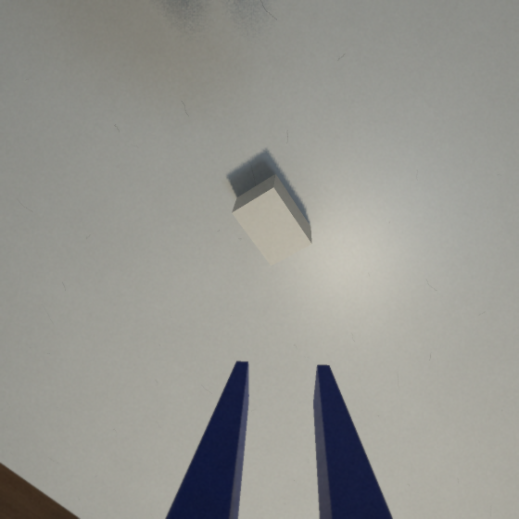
Is the gripper more to the left than the spot at pixel <313, 9> is?
yep

sideways move needed to align with the spot at pixel <466, 308>? Give it in inches.
right by 5

In the approach direction, what's the distance between the fingertips and the block at <272, 221>? Give it in inches. Number only.
5

